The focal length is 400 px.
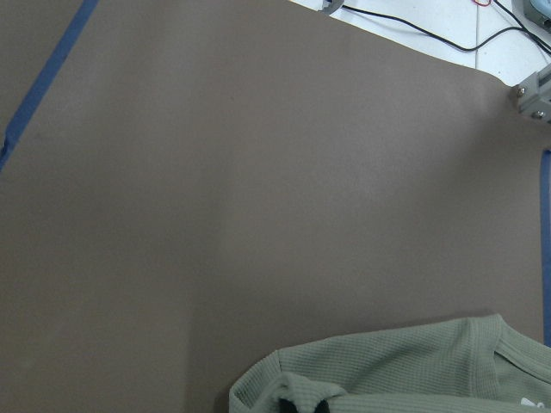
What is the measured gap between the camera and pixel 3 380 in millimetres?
204

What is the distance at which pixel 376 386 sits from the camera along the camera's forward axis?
0.824 feet

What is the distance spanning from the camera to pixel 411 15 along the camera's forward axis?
21.15 inches

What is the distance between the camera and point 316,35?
0.339m

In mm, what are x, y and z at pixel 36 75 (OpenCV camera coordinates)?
(-159, -89, 265)

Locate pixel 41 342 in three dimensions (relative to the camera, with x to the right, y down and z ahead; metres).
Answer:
(-0.126, 0.072, 0.214)

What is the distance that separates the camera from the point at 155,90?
28.3 cm

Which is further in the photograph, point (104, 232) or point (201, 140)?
point (201, 140)

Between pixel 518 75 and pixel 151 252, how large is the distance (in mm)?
553

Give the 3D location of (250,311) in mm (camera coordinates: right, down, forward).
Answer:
(-16, 63, 248)

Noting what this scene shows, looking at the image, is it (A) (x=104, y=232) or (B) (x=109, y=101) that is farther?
(B) (x=109, y=101)

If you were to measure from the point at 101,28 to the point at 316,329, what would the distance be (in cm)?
26.0

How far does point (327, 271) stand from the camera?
270 millimetres

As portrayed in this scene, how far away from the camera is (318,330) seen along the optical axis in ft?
0.837

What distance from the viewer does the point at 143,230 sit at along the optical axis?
0.815 ft

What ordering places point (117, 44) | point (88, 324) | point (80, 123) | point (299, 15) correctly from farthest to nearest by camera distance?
point (299, 15)
point (117, 44)
point (80, 123)
point (88, 324)

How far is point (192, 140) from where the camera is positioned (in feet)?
0.911

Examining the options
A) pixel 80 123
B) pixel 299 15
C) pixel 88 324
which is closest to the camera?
pixel 88 324

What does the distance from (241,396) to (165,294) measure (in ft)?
0.240

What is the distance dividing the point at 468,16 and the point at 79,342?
2.039 ft

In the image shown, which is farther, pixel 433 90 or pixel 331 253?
pixel 433 90

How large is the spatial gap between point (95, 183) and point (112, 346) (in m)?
0.099

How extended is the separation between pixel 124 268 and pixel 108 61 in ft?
0.489
